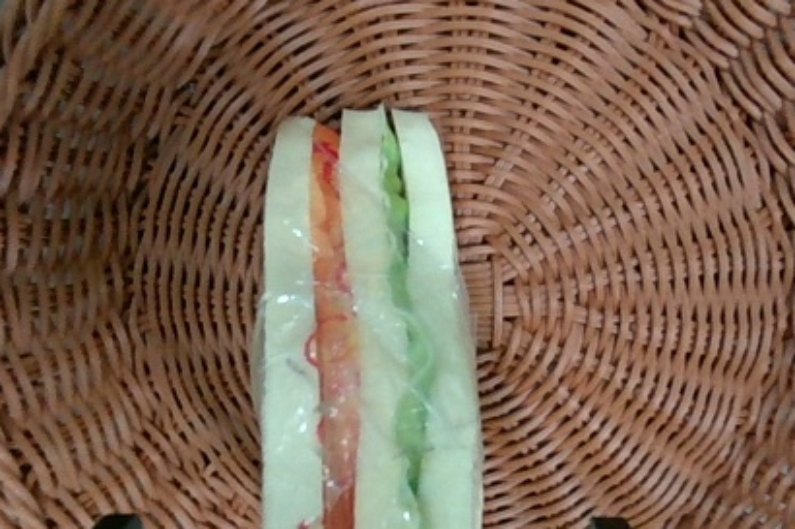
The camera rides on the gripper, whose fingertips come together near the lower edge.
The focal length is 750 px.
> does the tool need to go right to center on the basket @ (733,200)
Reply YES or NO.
YES
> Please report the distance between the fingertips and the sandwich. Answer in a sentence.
I estimate 1.8 cm.
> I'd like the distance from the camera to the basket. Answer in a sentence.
It's about 23.8 cm away.
